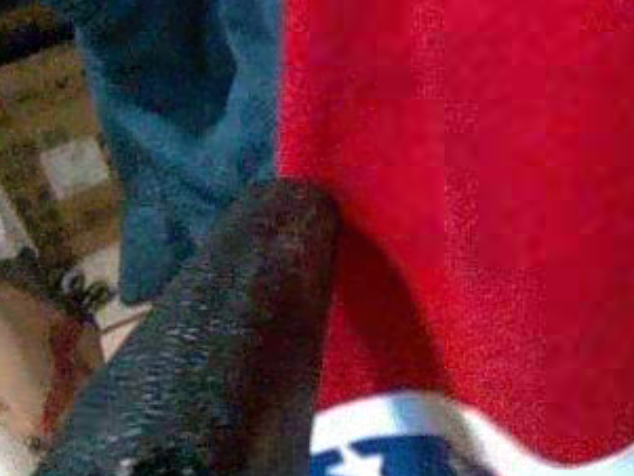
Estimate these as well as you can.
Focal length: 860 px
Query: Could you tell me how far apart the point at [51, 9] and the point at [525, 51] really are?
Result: About 45.6cm
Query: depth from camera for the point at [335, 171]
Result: About 10.0cm
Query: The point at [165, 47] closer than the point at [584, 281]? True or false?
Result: False
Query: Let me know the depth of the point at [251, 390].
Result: About 6.9cm
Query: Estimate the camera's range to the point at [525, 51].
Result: About 5.9cm
